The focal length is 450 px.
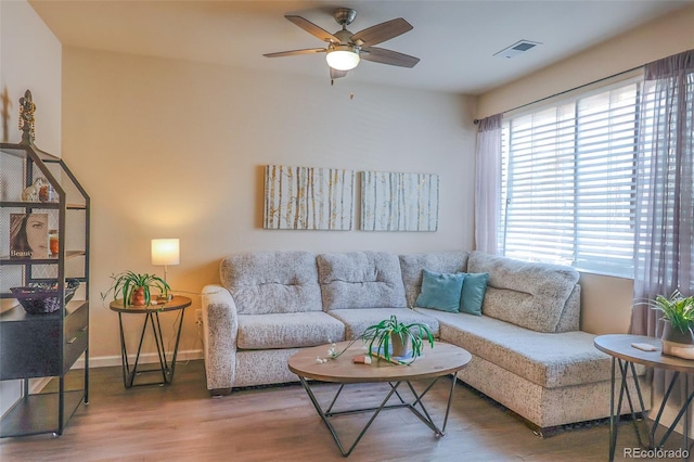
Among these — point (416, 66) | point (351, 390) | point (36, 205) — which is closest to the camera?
point (36, 205)

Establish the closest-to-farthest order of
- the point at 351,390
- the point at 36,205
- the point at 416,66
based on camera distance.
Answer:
the point at 36,205, the point at 351,390, the point at 416,66

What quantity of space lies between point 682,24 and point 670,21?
0.09m

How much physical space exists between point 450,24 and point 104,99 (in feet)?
9.46

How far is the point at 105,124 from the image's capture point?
383 cm

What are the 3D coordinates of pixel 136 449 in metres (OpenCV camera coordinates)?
(-1.16, 1.20, 2.48)

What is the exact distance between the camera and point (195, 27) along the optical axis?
328 centimetres

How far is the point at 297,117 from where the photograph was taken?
4.34 metres

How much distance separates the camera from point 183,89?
401 centimetres

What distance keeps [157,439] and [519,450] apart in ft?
6.79

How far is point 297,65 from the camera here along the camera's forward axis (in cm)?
405

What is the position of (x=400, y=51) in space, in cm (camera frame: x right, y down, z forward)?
(44, -146, 364)

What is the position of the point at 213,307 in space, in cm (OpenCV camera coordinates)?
(-95, 54, 319)

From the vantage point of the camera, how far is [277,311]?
3.86 metres

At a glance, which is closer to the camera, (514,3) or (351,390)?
(514,3)

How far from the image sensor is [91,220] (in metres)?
3.80

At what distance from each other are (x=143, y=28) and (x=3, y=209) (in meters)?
1.62

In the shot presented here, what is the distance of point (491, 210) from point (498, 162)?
0.50 m

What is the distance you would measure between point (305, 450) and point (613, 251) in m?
2.61

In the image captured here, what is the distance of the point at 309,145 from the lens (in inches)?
173

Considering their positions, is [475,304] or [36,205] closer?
[36,205]

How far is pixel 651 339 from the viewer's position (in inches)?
106
